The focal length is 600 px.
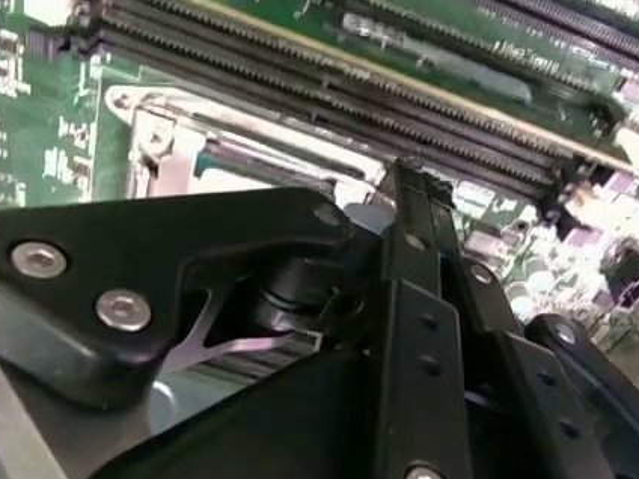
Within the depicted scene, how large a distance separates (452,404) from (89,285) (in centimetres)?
4.7

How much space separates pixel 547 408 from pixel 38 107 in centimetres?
16.5

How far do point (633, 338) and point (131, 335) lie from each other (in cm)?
18.9

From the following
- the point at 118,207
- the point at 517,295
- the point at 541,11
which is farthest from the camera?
the point at 517,295

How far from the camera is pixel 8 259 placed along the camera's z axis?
0.073 meters

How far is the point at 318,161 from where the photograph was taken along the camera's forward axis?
177 mm

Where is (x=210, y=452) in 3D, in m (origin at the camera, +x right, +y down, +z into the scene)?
(-0.012, 0.023, 0.064)

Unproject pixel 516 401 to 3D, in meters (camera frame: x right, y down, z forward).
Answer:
(0.028, 0.023, 0.084)

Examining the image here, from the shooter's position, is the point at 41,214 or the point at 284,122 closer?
the point at 41,214

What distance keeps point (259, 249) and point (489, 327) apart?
0.041 m

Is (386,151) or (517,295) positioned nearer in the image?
(386,151)

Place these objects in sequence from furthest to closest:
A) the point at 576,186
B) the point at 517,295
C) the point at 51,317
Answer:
the point at 517,295
the point at 576,186
the point at 51,317

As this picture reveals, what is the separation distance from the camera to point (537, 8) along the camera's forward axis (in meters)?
0.134

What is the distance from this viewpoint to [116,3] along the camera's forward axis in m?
0.155

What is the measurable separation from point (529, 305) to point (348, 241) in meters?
0.108

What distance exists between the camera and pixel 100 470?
2.39 inches

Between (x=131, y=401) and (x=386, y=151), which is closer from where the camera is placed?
(x=131, y=401)

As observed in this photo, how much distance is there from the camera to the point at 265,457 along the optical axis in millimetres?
67

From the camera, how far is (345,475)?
2.70 inches

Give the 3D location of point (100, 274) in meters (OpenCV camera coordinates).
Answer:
(-0.027, 0.004, 0.077)

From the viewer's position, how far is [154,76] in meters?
0.170

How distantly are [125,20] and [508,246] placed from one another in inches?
5.10

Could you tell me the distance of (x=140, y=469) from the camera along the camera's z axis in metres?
0.060
